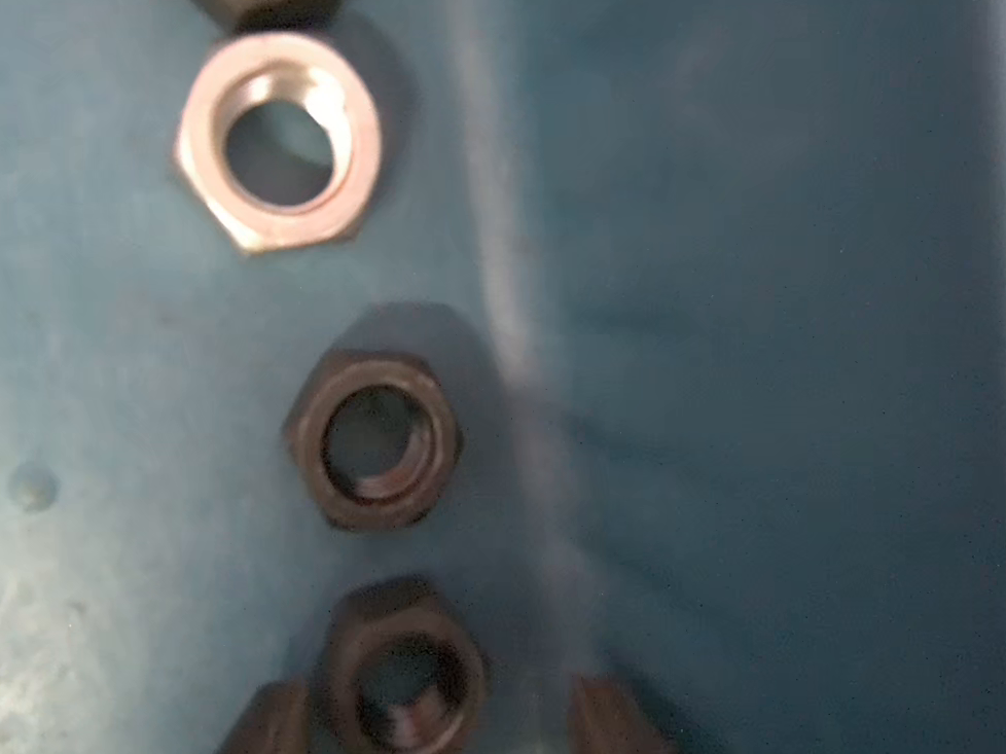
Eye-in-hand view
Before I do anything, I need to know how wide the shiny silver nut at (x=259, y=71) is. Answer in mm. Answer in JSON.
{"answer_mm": 26}
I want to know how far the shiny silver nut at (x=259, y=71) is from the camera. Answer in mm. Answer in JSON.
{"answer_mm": 89}
